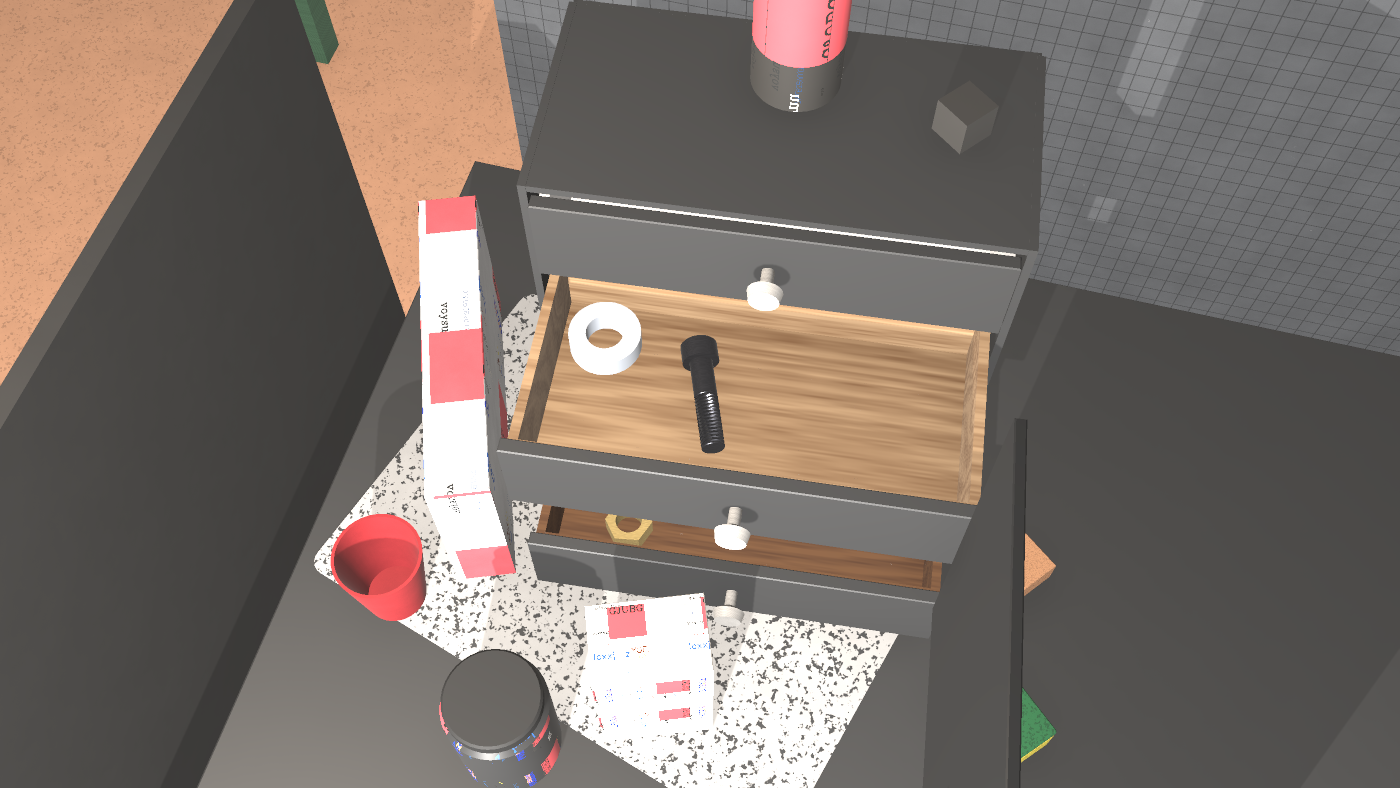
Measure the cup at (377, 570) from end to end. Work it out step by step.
Actual size ≈ 9.1 cm
Edge pixels: (372, 515), (383, 618)
Size in the image = √((383 − 372)² + (618 − 515)²) = 104 px
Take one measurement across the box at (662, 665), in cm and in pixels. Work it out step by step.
Actual size ≈ 9.5 cm
Edge pixels: (590, 674), (711, 660)
Size in the image = √((711 − 590)² + (674 − 660)²) = 122 px
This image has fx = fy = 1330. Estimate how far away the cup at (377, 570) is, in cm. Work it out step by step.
Depth = focal length × actual size ÷ size in the image = 1330 × 9.1 ÷ 104 = 116.4 cm
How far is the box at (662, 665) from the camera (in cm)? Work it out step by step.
Depth = focal length × actual size ÷ size in the image = 1330 × 9.5 ÷ 122 = 103.6 cm
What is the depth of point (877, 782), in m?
1.157
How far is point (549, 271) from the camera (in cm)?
105.6
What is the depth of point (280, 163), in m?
1.411
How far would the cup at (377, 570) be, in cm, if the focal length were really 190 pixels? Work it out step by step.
Depth = focal length × actual size ÷ size in the image = 190 × 9.1 ÷ 104 = 16.6 cm
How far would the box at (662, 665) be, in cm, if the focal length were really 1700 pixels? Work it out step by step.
Depth = focal length × actual size ÷ size in the image = 1700 × 9.5 ÷ 122 = 132.4 cm
